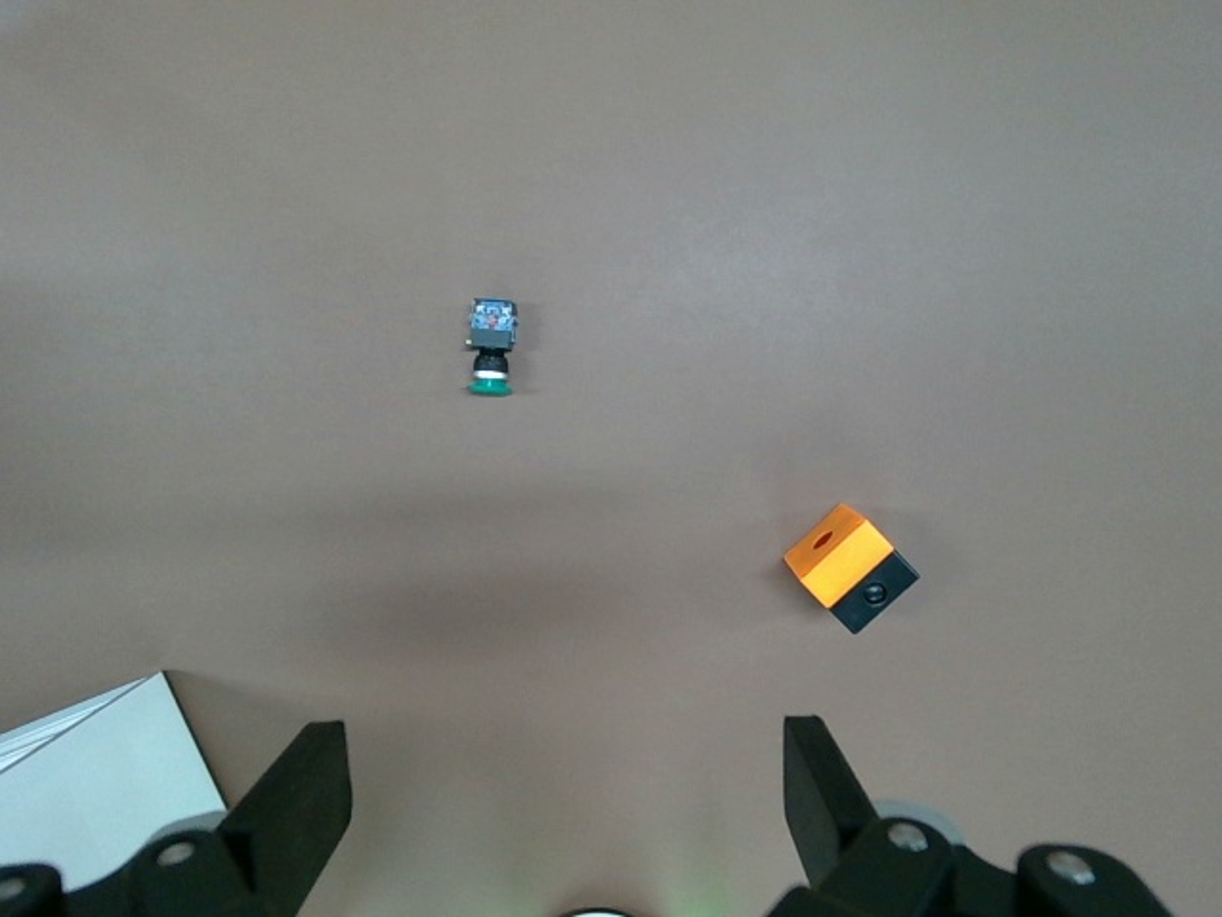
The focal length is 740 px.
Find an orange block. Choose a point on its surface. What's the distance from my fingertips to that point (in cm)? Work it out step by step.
Where the fingertips would meet: at (567, 730), depth ≈ 16.4 cm
Orange block: at (842, 549), depth ≈ 58.9 cm
Ahead = object depth - fingertip depth = 58.9 - 16.4 = 42.5 cm
Right of the fingertips ≈ 19.2 cm
Down from the fingertips ≈ 1.0 cm
Total distance = sqrt(ahead^2 + right^2 + down^2) = sqrt(42.5^2 + 19.2^2 + 1.0^2) = 46.6 cm
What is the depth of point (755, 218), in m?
0.627
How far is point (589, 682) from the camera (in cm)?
69.2
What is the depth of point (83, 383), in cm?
67.0
